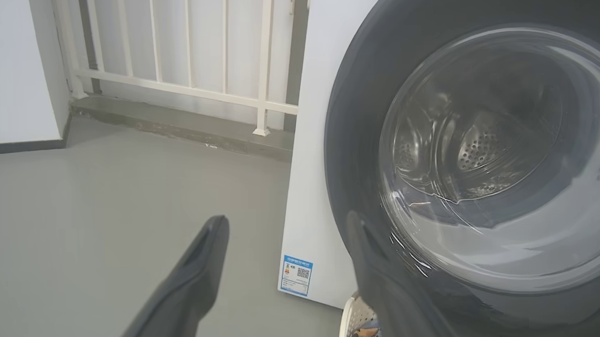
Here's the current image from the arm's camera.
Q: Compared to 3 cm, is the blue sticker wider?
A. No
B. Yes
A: B. Yes
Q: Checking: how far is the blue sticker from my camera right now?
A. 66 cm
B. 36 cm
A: A. 66 cm
